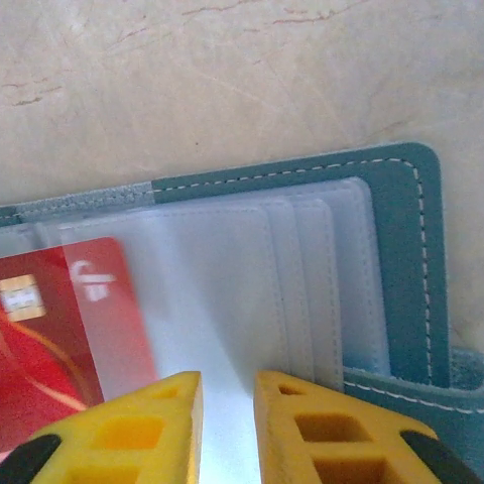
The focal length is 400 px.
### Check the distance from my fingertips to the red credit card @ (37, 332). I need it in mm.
My estimate: 49 millimeters.

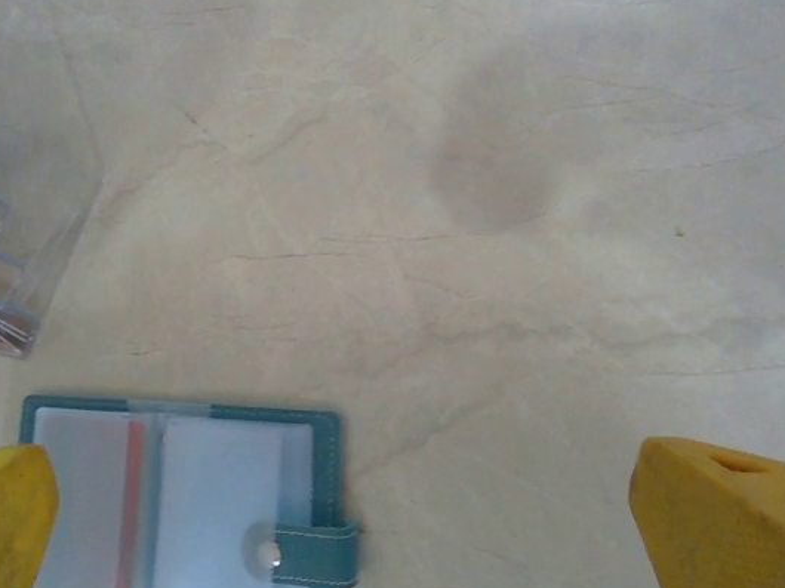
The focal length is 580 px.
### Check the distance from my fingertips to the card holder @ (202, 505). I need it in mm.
My estimate: 169 millimeters.

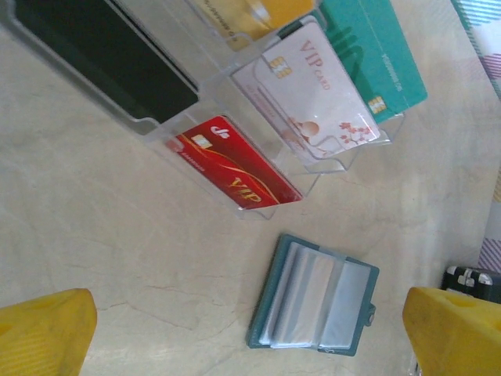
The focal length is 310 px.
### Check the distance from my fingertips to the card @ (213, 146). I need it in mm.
My estimate: 118 millimeters.

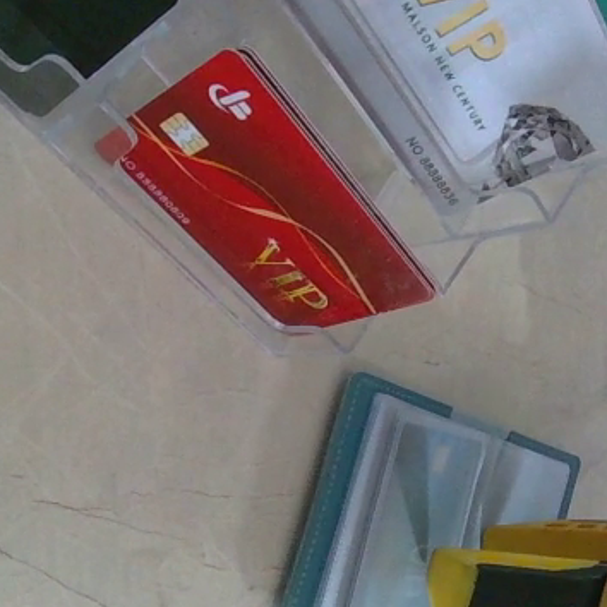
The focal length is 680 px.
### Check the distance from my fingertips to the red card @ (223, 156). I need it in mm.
My estimate: 112 millimeters.

